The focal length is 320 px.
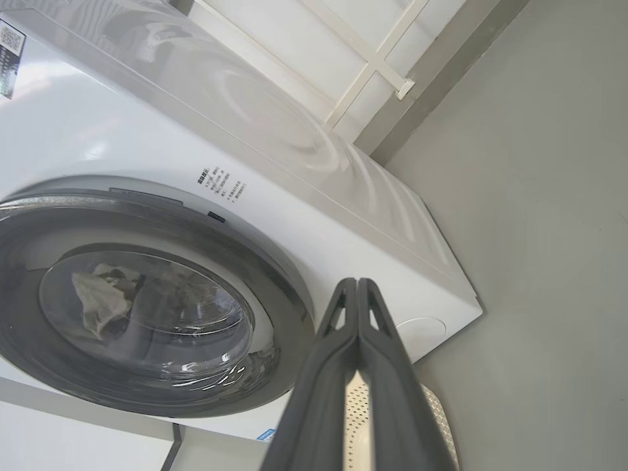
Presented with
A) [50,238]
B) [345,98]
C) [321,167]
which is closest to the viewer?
[50,238]

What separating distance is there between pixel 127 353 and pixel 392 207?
52.1 centimetres

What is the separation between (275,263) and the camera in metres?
0.385

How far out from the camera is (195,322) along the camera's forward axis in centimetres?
57.5

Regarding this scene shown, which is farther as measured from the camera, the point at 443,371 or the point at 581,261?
the point at 443,371

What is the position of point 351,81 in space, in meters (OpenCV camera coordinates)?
(0.125, -0.511, 1.045)

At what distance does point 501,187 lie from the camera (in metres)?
0.604

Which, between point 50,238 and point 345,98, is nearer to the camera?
point 50,238

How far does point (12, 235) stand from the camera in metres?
0.358

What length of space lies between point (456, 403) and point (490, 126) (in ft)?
2.004

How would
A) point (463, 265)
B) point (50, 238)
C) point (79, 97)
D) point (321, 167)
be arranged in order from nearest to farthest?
1. point (79, 97)
2. point (50, 238)
3. point (321, 167)
4. point (463, 265)

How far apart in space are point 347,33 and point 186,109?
0.800 meters

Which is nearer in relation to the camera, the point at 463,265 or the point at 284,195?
the point at 284,195

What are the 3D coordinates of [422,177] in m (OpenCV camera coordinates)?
(0.304, -0.163, 0.871)

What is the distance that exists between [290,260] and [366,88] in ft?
2.861

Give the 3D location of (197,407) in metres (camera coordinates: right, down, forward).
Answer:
(-0.200, 0.296, 0.567)

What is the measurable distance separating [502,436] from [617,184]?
39.2 cm

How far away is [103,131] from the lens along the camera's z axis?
32.7cm

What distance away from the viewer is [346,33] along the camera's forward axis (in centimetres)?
94.7

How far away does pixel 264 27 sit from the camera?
969 millimetres

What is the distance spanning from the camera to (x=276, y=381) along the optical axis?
1.656ft

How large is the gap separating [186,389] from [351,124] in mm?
947

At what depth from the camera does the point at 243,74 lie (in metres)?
0.543
